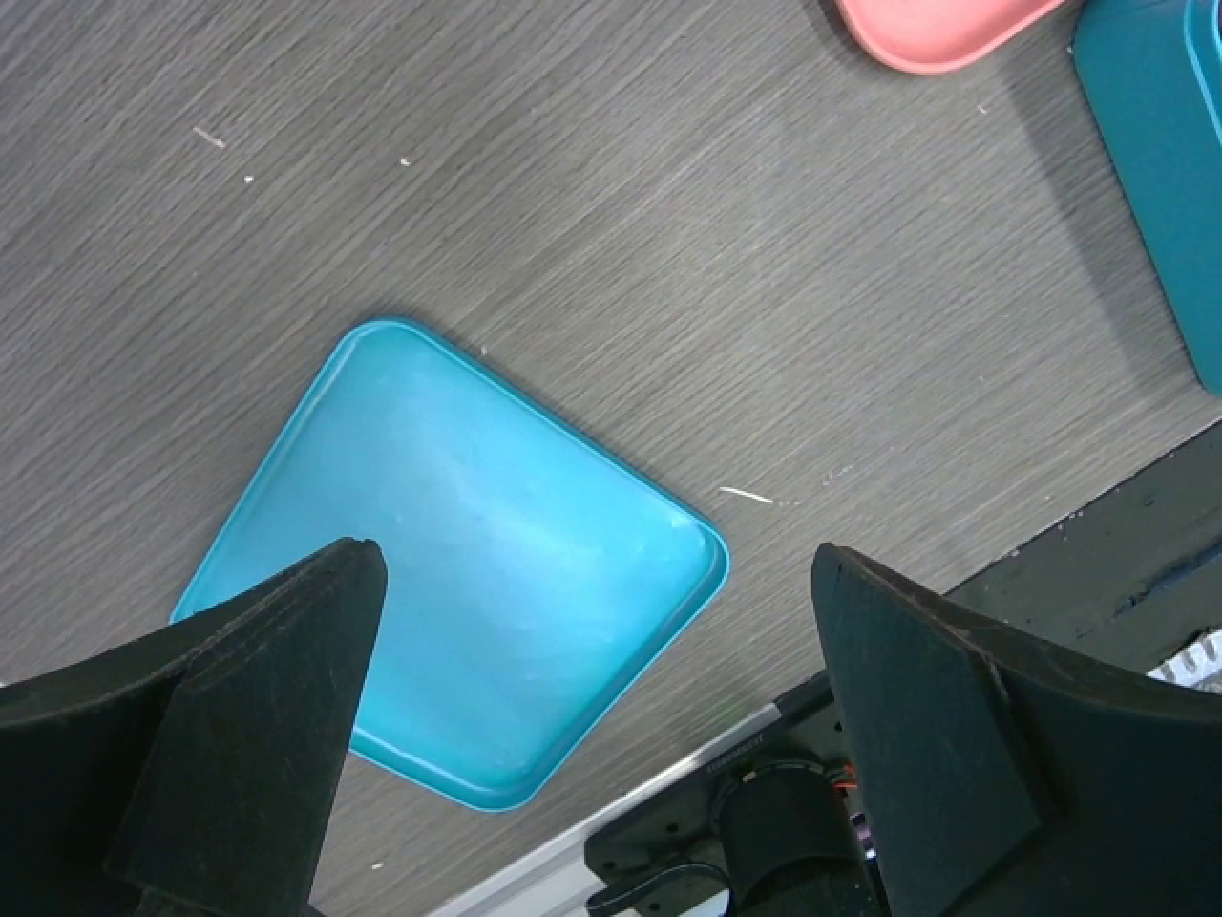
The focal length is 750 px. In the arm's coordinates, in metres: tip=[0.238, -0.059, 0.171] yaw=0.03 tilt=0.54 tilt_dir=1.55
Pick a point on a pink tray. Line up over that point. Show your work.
Pink tray: pixel (919, 37)
Spot straight below the gripper: (585, 375)
Gap right in the picture ≈ 0.116 m
Gap up in the picture ≈ 0.121 m
Picture right, in the arm's axes = (cos(yaw), sin(yaw)) = (cos(0.03), sin(0.03)) = (1.000, 0.030)
Picture up, in the arm's axes = (-sin(yaw), cos(yaw)) = (-0.030, 1.000)
Move = gap right × picture right + gap up × picture up = 0.116 × (1.000, 0.030) + 0.121 × (-0.030, 1.000) = (0.112, 0.124) m
New position = tip + move = (0.238, -0.059) + (0.112, 0.124) = (0.350, 0.065) m
Distance to move = √(0.112² + 0.124²) = 0.167 m
Lined up to begin with (within 0.02 m)? 0.167 ≥ 0.02, so no
